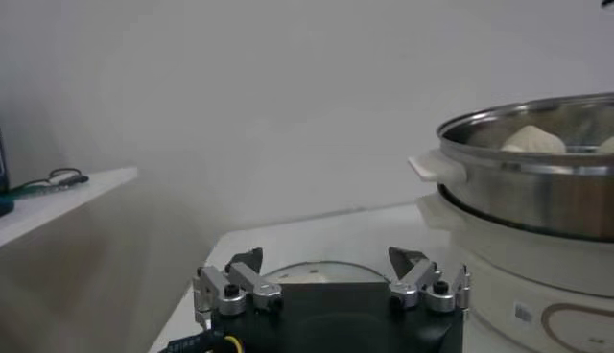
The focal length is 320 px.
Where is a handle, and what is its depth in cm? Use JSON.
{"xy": [437, 169], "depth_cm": 34.6}
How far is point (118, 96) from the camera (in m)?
0.679
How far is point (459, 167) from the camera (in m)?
0.331
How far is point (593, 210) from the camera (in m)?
0.247
